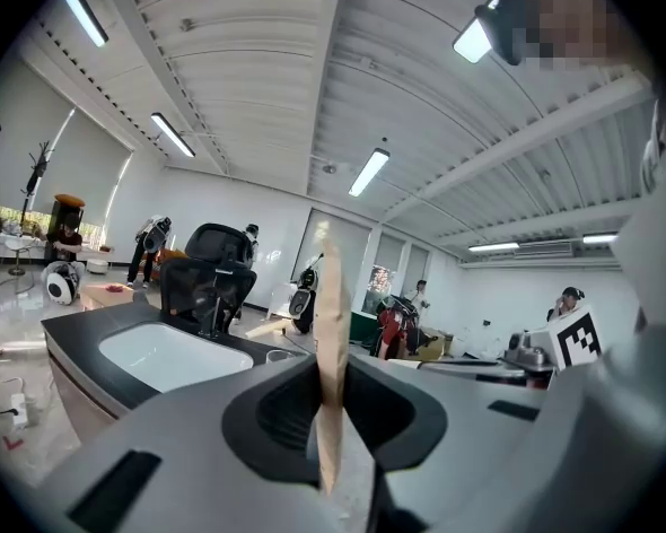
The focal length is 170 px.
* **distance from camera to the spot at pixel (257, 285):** 344.9 cm
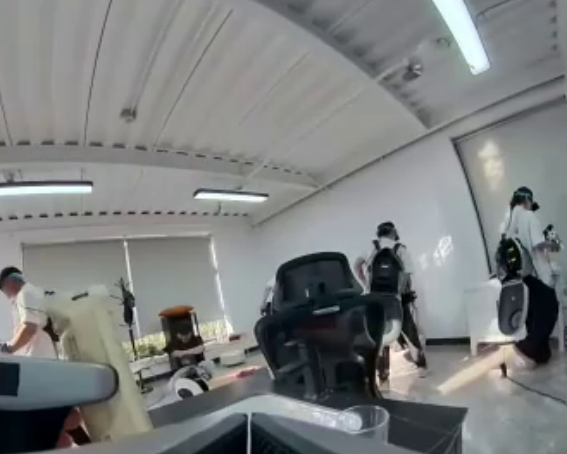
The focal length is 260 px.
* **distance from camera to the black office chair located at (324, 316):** 87.6 cm
